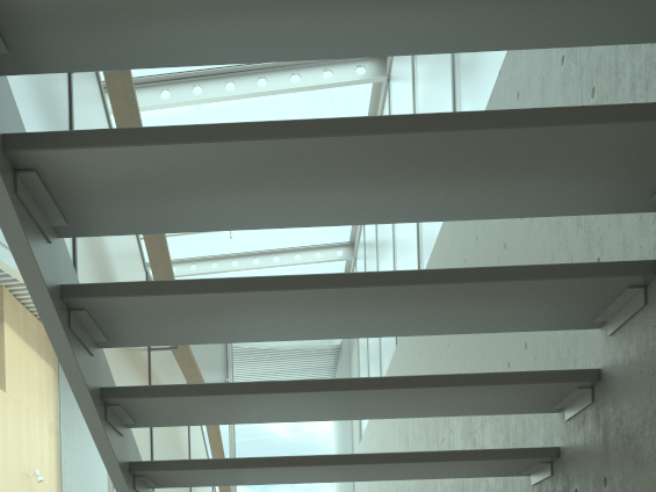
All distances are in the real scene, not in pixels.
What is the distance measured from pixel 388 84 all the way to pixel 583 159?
779 cm

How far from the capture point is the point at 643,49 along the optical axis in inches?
115

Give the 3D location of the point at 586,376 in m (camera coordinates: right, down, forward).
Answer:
(0.78, 0.38, 3.07)

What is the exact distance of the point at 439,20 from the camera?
7.16ft

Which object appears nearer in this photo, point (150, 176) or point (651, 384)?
point (150, 176)

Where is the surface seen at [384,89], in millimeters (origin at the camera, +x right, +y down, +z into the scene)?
(512, -1357, 10337)

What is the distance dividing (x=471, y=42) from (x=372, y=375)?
1003 cm

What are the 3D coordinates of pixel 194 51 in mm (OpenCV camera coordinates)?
(-272, -369, 2223)

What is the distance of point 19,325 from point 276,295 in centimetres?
1206

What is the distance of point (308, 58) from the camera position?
227 centimetres

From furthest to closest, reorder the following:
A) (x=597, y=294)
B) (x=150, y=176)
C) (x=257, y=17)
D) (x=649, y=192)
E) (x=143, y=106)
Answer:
(x=143, y=106) > (x=597, y=294) > (x=649, y=192) > (x=150, y=176) > (x=257, y=17)

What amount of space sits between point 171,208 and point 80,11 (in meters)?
0.57

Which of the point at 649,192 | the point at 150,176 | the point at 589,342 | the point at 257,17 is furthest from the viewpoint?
the point at 589,342

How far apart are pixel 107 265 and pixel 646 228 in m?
1.70

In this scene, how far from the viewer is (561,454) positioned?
3.45 metres

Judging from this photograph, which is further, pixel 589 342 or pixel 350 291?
pixel 589 342

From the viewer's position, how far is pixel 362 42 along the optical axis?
223 centimetres

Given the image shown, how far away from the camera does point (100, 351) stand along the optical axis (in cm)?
308

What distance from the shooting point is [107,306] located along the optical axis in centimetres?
268

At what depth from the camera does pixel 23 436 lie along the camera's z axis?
13.5 m

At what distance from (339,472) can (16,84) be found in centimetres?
180

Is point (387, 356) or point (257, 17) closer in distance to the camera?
point (257, 17)

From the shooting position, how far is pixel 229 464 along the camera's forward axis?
135 inches
